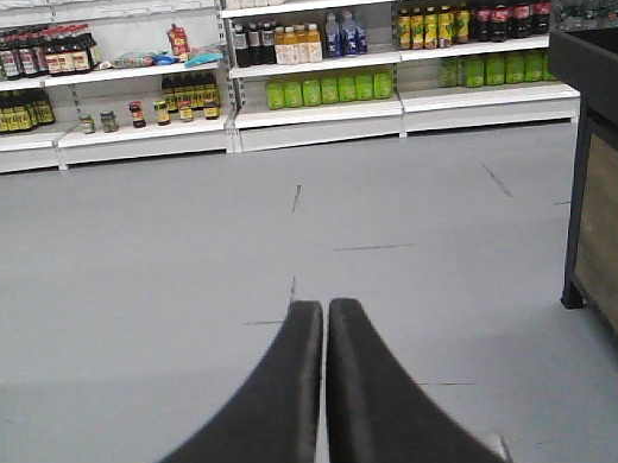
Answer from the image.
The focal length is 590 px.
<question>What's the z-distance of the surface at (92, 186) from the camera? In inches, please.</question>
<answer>~112.4 in</answer>
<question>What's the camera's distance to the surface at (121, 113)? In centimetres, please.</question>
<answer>~336.1 cm</answer>
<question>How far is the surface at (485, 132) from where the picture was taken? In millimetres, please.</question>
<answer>~2989 mm</answer>
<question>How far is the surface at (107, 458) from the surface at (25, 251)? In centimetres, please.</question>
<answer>~123.9 cm</answer>
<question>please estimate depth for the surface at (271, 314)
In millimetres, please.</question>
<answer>~1749 mm</answer>
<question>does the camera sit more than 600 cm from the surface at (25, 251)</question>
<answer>No</answer>
